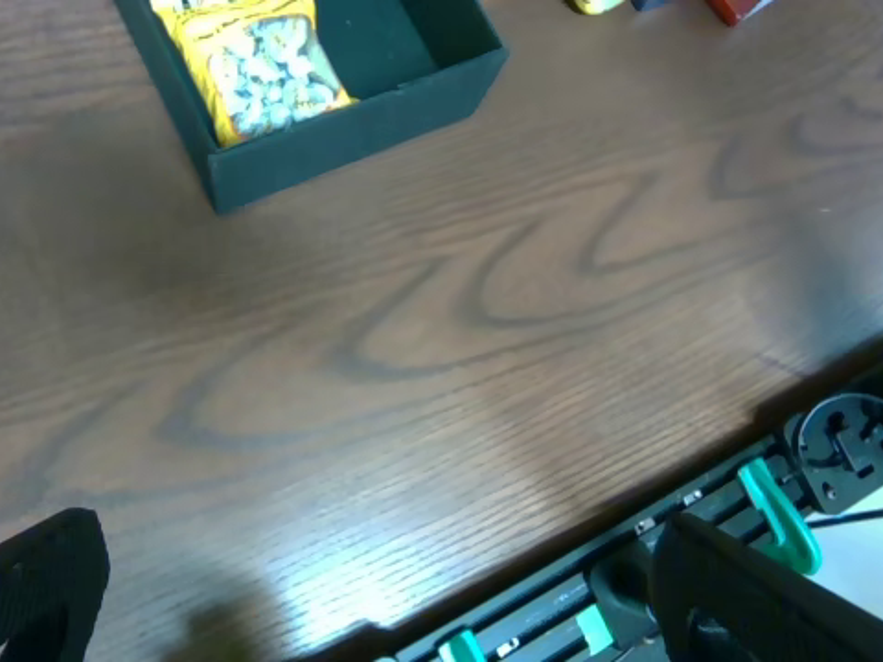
**Question:** Would you say the end effector should go up or down, in its camera view, to point directly at the dark teal matte cardboard box @ (416,52)?
**Answer:** Move the hand up.

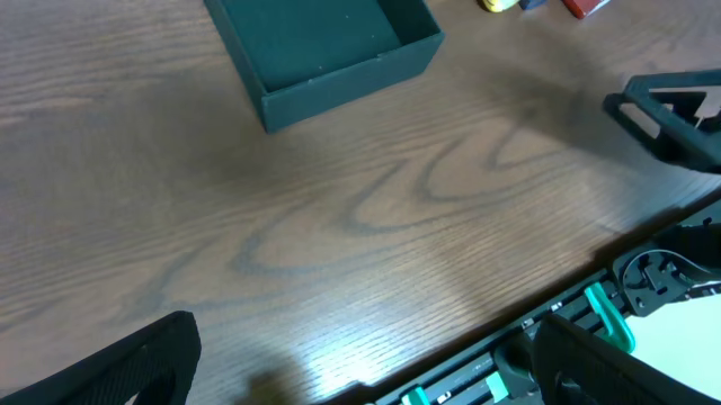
**Question:** Would you say the end effector should go up or down, in its camera view, to point directly at the dark teal matte cardboard box @ (321,51)?
**Answer:** Move the hand up.

